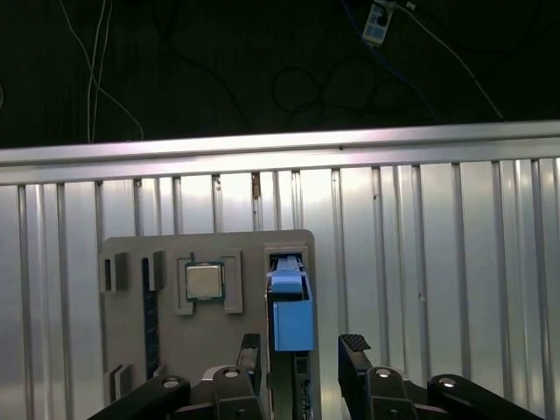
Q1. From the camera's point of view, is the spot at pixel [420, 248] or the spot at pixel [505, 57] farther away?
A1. spot at pixel [505, 57]

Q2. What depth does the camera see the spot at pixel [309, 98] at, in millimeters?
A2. 1168

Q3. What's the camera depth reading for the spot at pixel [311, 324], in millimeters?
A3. 184

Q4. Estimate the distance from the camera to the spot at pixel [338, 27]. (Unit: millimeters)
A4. 1169

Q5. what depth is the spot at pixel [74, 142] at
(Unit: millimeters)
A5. 1199

